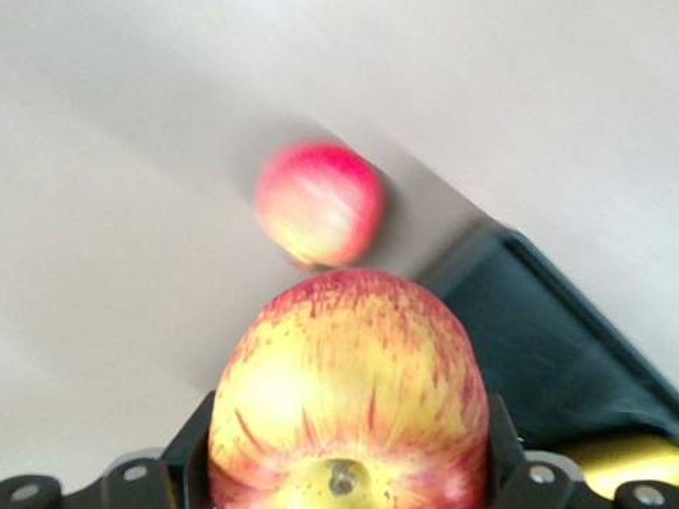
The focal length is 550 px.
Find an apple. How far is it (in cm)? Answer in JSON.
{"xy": [350, 428], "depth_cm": 11.0}
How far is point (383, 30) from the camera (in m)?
0.367
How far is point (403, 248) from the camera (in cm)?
39.7
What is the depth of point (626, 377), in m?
0.409
